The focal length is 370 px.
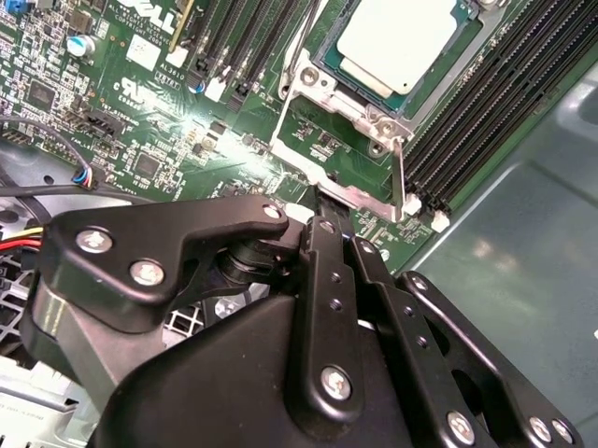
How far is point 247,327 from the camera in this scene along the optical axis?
7.7 centimetres

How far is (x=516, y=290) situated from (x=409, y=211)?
0.204ft

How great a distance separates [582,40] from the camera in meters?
0.171

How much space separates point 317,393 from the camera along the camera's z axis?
0.061m

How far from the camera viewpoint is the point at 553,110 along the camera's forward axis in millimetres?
187

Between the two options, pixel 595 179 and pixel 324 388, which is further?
pixel 595 179

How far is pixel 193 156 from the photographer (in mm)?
199

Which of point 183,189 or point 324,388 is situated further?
point 183,189

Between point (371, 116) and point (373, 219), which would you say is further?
point (373, 219)

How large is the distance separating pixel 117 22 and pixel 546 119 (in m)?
0.215

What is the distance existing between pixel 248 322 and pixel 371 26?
0.467 feet

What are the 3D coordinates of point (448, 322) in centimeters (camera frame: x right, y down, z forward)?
(4.5, 3.0, 11.0)

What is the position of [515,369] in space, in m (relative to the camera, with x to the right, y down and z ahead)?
(0.060, 0.041, 0.101)

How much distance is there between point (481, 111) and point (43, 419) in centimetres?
26.5

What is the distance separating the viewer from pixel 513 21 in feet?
0.549

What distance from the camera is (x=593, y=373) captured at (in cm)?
12.0

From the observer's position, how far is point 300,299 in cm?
9.0

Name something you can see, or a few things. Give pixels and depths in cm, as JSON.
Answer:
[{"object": "cpu", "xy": [402, 42], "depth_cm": 16.5}, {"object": "silvery lever", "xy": [399, 177], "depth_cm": 19.4}]
